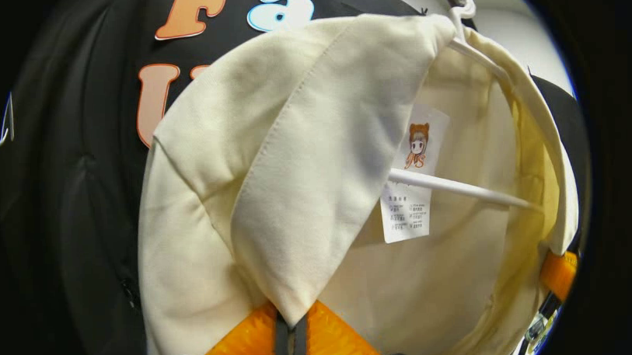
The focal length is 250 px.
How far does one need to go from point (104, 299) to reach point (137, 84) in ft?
2.972

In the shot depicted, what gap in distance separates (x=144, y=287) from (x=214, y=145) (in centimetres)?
8.8

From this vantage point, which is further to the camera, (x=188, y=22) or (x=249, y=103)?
(x=188, y=22)

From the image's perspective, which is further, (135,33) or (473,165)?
(135,33)

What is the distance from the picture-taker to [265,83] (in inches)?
3.97

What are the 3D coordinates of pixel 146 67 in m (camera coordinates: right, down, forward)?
(-0.477, -0.373, 0.528)

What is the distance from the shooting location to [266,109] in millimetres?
100

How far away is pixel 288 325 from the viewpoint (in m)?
0.096

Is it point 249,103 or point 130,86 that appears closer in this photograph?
point 249,103

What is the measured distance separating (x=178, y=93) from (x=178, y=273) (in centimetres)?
65.6

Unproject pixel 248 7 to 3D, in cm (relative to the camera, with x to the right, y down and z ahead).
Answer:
(-18.7, -60.2, 57.2)

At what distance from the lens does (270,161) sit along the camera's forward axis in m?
0.089

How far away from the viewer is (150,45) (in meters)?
0.518

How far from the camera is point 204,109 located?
0.332 feet

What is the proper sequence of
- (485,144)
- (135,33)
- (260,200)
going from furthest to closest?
(135,33) → (485,144) → (260,200)

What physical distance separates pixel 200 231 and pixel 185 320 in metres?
0.054

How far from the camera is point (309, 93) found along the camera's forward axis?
0.297ft

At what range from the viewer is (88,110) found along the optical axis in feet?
1.645

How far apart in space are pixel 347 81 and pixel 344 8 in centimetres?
85.1

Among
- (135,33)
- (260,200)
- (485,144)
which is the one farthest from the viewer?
(135,33)

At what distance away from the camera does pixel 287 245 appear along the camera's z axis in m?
0.092

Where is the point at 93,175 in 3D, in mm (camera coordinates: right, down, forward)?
(-703, -16, 554)

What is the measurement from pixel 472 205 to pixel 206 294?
0.186 m
